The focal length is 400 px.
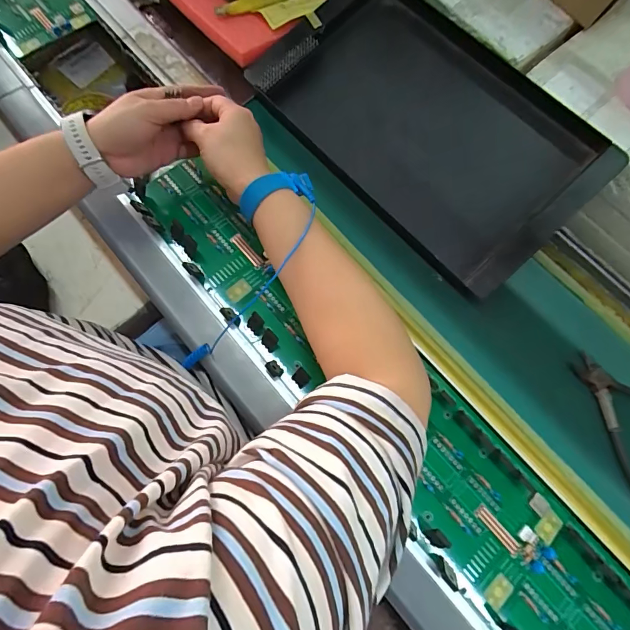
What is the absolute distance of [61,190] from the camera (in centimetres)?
35.0

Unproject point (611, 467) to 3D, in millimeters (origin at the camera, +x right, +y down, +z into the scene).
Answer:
(282, 142, 405)

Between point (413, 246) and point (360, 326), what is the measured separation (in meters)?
0.178

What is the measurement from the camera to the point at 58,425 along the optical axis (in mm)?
204

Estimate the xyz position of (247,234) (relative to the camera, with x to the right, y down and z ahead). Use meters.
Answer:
(-0.076, -0.092, 0.439)

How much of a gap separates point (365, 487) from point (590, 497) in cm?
28.6

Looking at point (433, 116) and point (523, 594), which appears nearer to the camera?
point (523, 594)

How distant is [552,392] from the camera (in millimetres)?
420

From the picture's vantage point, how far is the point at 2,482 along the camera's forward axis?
0.170 metres

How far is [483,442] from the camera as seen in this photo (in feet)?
1.314

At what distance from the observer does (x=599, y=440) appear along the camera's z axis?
0.409 metres

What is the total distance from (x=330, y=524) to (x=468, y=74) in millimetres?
490

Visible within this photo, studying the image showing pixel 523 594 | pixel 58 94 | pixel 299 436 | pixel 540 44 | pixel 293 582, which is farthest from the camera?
pixel 58 94

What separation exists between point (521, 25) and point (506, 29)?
0.021m

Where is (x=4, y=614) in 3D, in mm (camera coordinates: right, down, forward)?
(-101, 96, 135)

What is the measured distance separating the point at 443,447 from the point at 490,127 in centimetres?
35.6

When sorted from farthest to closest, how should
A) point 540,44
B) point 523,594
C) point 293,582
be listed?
1. point 540,44
2. point 523,594
3. point 293,582

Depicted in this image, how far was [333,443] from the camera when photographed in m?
0.234

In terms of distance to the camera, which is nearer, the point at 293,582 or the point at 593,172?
the point at 293,582

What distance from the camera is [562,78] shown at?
452 millimetres

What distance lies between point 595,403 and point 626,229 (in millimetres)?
222

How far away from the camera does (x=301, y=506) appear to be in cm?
20.1

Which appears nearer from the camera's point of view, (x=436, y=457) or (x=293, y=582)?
(x=293, y=582)
